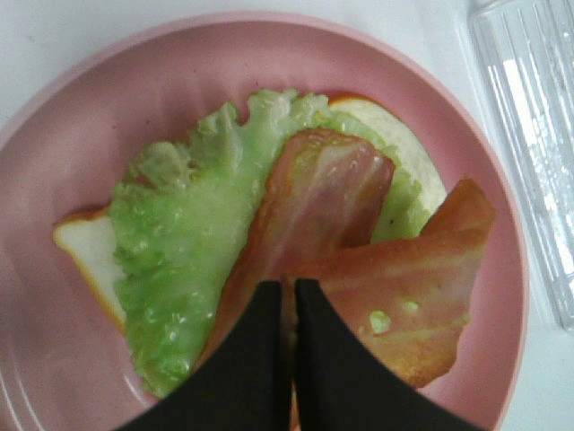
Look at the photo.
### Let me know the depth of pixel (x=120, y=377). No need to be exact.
around 16 centimeters

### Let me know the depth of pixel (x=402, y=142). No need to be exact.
around 17 centimeters

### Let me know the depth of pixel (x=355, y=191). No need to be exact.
around 15 centimeters

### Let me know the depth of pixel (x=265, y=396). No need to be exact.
around 7 centimeters

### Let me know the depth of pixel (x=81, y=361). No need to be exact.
around 15 centimeters

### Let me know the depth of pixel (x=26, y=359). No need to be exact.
around 14 centimeters

